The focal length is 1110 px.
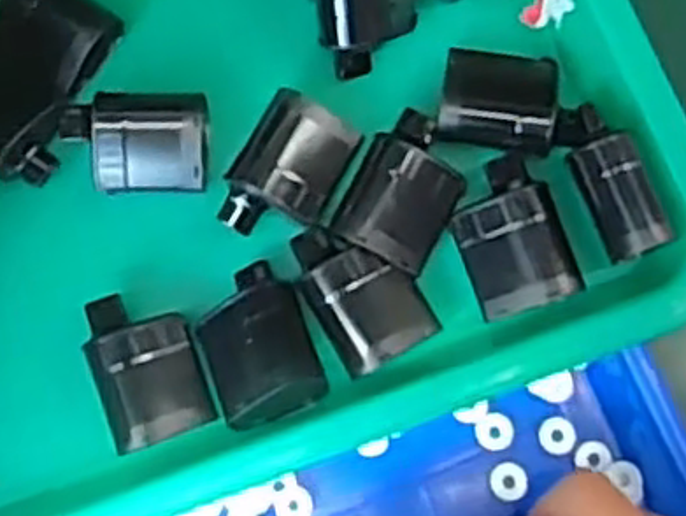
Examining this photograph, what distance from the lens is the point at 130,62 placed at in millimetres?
431

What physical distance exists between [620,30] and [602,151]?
4.9cm

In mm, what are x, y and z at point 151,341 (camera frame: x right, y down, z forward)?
(-69, 30, 400)

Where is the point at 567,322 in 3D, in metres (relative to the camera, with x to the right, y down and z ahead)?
(0.082, 0.023, 0.419)

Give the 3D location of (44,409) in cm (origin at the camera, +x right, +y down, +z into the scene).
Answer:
(-11.2, 5.7, 41.7)

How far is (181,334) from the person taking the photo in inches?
15.89

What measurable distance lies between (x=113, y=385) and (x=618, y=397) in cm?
19.0

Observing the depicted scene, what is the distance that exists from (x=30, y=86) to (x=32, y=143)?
0.075 ft

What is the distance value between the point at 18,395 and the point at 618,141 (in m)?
0.238

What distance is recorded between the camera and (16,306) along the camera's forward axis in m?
0.422

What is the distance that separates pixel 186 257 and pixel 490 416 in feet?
0.433

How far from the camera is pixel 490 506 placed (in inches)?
17.16

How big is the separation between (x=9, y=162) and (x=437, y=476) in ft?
0.663

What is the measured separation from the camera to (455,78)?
0.415m

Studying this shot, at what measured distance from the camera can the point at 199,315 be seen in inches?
16.06

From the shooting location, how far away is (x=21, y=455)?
41.2 cm

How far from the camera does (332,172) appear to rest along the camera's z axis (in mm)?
414

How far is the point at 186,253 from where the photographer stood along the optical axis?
0.423 metres
